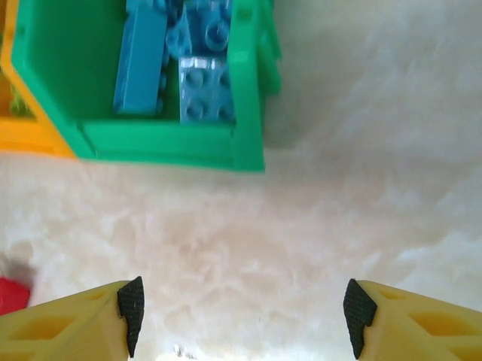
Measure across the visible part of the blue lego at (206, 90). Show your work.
Real size ~ 3.3 cm
Edges: (205, 57), (207, 123)
Size in pixels = sqrt((207 - 205)**2 + (123 - 57)**2) = 66 px
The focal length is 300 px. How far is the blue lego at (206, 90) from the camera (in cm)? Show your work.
Distance = focal length * real size / size in pixels = 300 * 3.3 / 66 = 15.0 cm
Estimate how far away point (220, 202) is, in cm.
19.2
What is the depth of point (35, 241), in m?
0.23
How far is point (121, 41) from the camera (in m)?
0.19
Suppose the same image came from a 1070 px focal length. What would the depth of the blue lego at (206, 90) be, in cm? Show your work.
Distance = focal length * real size / size in pixels = 1070 * 3.3 / 66 = 53.5 cm
